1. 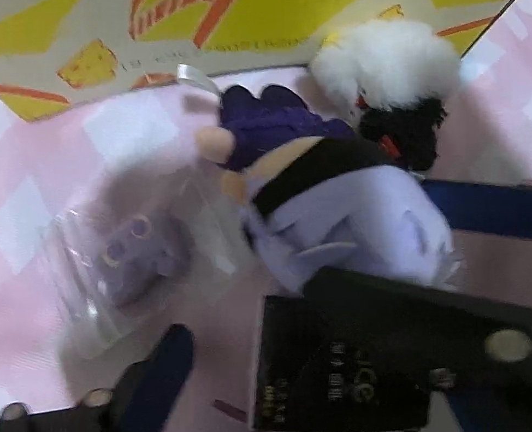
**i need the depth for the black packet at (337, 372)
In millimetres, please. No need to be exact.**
About 96 mm.

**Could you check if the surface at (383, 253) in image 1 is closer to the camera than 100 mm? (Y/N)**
Y.

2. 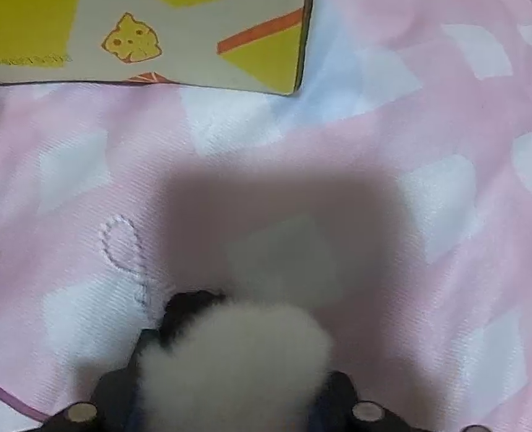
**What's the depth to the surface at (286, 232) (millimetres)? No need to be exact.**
135 mm, roughly.

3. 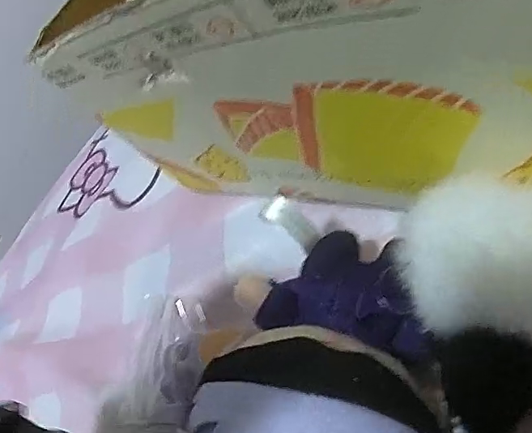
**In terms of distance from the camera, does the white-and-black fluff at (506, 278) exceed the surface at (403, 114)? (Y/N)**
N.

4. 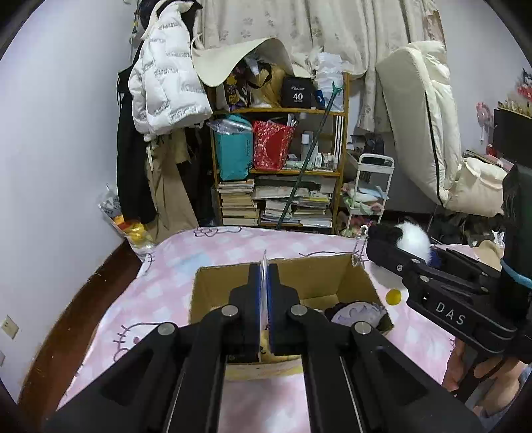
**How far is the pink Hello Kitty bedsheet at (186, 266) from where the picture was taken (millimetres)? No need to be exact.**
The depth is 451 mm.

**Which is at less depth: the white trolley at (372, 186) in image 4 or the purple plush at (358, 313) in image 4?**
The purple plush is nearer.

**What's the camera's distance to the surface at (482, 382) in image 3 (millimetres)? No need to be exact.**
Maybe 98 mm.

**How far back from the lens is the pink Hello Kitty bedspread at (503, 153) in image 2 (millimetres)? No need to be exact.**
It's 149 mm away.

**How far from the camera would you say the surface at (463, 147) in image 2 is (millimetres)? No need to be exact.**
The camera is 148 mm from the surface at (463, 147) in image 2.

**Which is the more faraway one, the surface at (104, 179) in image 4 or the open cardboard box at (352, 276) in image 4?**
The surface at (104, 179) in image 4 is the farther one.

